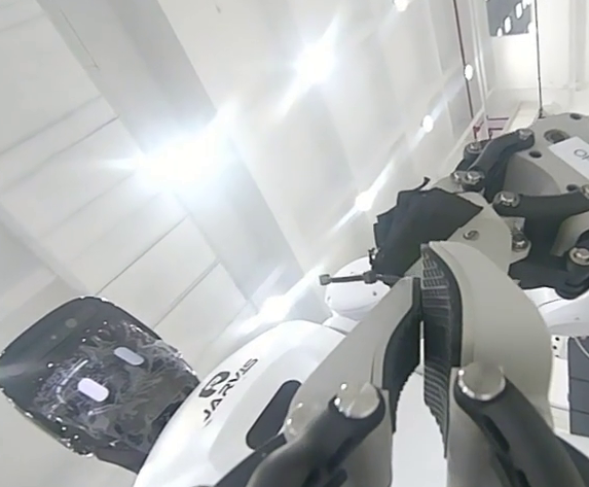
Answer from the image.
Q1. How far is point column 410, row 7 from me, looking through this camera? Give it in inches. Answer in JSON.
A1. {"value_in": 224.7}

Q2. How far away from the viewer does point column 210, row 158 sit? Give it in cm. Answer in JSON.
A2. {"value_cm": 469.8}

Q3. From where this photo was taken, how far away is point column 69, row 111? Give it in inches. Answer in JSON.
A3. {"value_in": 157.3}

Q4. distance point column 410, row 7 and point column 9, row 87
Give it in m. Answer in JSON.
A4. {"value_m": 4.259}

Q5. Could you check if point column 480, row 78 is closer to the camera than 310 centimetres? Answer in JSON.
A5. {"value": false}

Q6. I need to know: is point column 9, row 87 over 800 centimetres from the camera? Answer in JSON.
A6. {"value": false}

